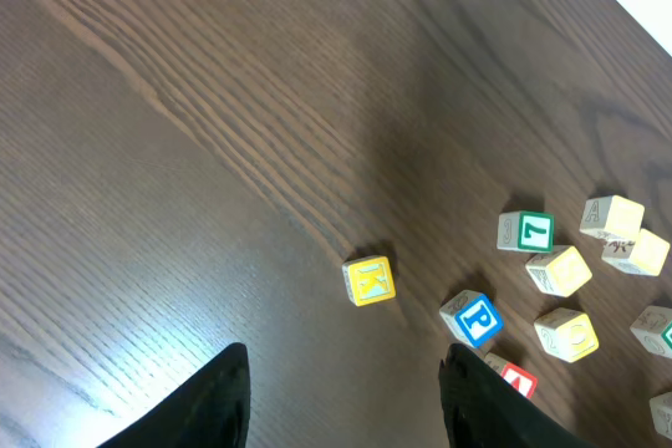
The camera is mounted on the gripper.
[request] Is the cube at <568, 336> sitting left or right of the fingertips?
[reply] Right for the cube at <568, 336>.
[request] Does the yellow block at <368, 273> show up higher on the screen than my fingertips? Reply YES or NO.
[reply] YES.
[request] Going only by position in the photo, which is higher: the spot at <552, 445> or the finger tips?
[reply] In the photo, the finger tips appear higher than the spot at <552, 445>.
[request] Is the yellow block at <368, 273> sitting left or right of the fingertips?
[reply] Right for the yellow block at <368, 273>.
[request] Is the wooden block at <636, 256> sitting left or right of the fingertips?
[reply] Right for the wooden block at <636, 256>.
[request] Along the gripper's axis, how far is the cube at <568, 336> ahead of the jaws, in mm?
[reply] 171 millimeters more.
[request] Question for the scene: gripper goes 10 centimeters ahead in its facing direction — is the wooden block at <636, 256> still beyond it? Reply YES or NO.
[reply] YES
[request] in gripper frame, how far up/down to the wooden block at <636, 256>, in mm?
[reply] You'd move 94 millimeters down.
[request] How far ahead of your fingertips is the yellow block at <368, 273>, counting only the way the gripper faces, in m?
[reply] Looks like 0.175 meters.
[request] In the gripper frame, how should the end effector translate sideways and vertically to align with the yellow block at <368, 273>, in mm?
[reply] Go 19 millimeters right and 87 millimeters down.
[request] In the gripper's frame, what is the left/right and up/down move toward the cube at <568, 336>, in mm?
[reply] You'd move 175 millimeters right and 143 millimeters down.
